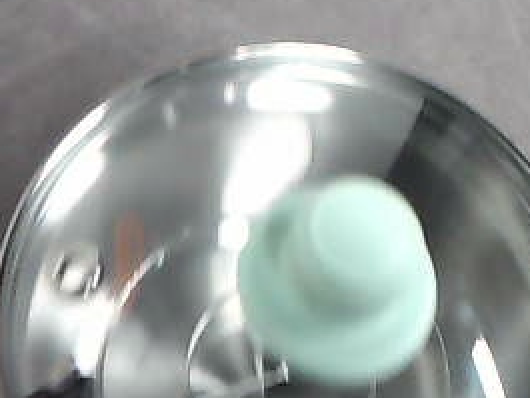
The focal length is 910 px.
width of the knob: 1.8 inches
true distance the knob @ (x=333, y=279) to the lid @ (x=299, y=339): 0.8 inches
